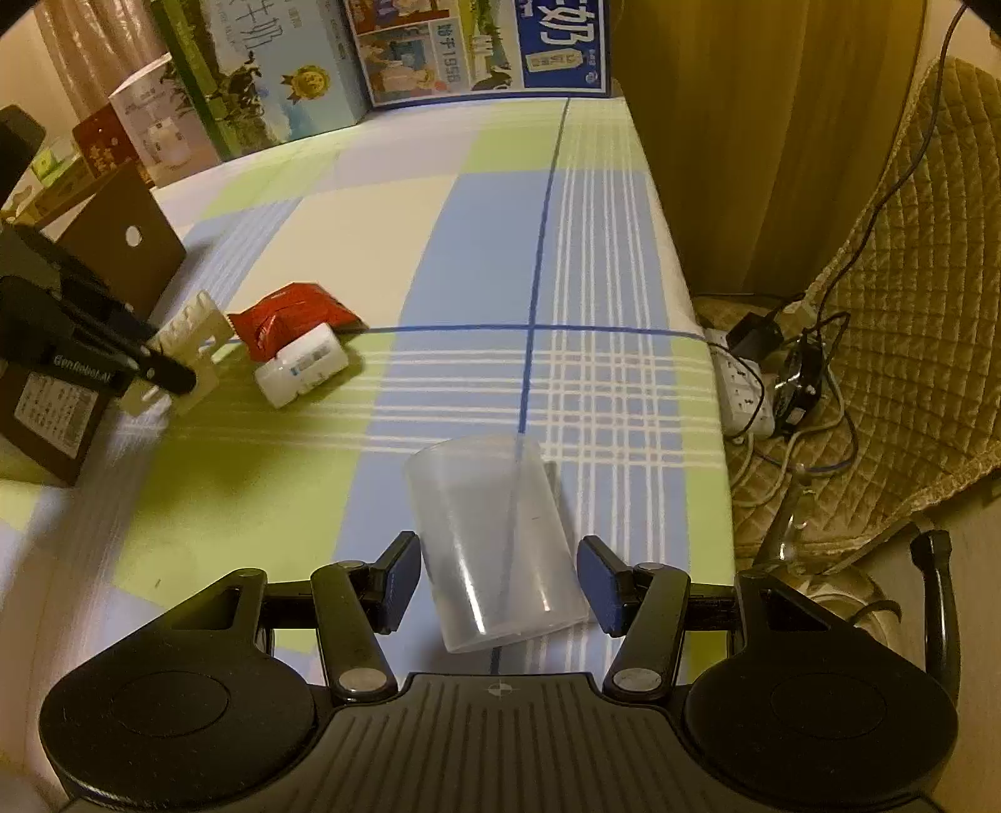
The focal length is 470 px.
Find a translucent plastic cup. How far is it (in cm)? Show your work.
Pixel: (498, 563)
Opposite edges: (470, 437), (519, 640)
Apparent size = √((519 - 470)² + (640 - 437)²) = 209 px
Physical size ≈ 6.6 cm
Depth = focal length · physical size / apparent size = 470 · 6.6 / 209 = 14.8 cm
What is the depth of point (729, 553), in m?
0.171
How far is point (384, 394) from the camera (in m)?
0.233
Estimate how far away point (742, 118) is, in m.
0.466
